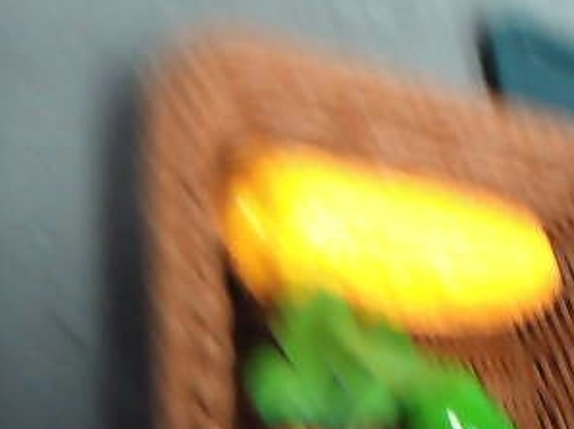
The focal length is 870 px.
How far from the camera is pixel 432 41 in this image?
0.417 meters

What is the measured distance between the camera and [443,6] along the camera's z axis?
0.435 metres

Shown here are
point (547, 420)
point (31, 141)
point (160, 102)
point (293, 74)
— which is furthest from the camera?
point (547, 420)

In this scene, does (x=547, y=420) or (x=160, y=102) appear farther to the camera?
(x=547, y=420)

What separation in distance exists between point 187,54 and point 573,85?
0.861 feet

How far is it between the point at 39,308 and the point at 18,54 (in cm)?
9.1

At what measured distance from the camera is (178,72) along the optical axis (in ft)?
0.822

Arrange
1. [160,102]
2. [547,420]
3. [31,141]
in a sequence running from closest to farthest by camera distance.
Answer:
1. [160,102]
2. [31,141]
3. [547,420]

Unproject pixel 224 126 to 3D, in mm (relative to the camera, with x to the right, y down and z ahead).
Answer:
(-18, -26, 266)

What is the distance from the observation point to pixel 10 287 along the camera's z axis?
26.7 cm

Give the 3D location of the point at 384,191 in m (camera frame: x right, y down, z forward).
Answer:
(0.029, -0.007, 0.266)

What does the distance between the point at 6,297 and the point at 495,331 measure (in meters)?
0.173

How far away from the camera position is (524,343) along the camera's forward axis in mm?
333

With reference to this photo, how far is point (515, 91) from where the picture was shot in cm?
41.9

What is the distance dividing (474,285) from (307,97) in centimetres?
8.1

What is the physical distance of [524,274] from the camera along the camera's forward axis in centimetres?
29.5

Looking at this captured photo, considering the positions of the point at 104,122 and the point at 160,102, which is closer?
the point at 160,102

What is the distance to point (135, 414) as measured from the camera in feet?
0.861

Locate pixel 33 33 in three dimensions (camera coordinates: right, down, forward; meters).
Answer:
(-0.083, -0.059, 0.316)

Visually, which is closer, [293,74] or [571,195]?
[293,74]

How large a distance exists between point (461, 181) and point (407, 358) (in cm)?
12.0

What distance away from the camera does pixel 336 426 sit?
23.7cm

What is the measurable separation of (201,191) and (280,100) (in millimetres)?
60
